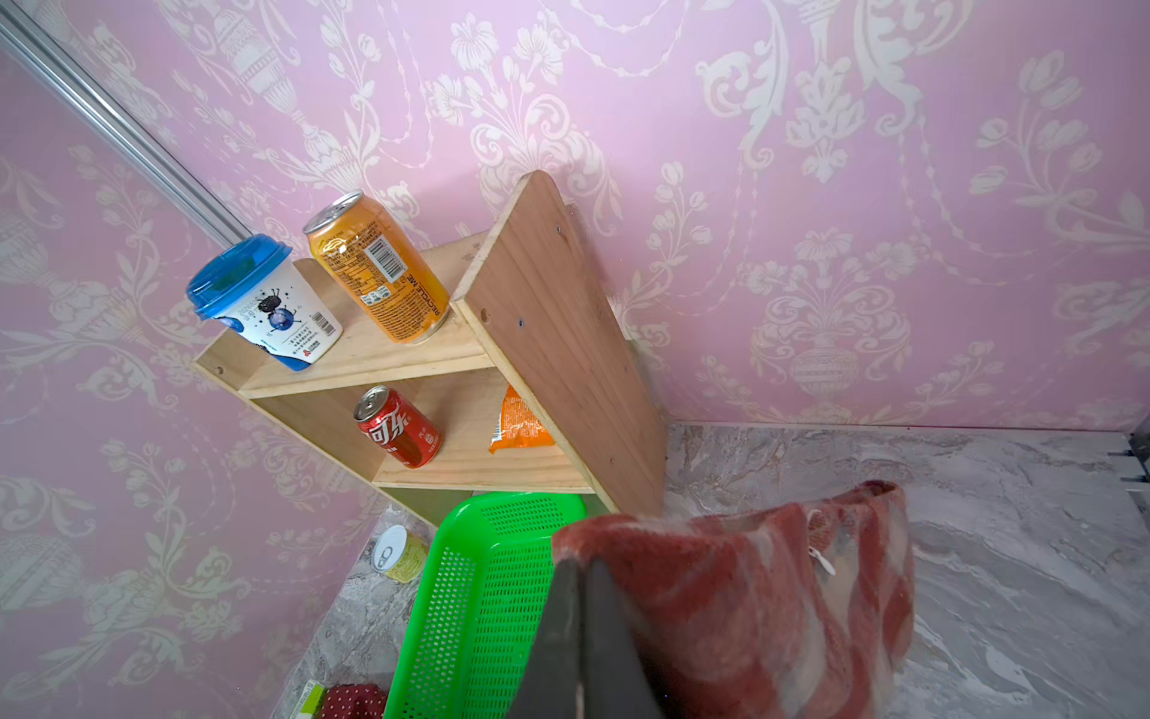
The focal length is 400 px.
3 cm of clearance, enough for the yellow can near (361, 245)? no
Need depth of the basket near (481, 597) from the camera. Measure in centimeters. 65.6 cm
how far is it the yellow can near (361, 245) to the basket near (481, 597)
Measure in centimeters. 56.7 cm
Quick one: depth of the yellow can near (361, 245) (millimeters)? 309 mm
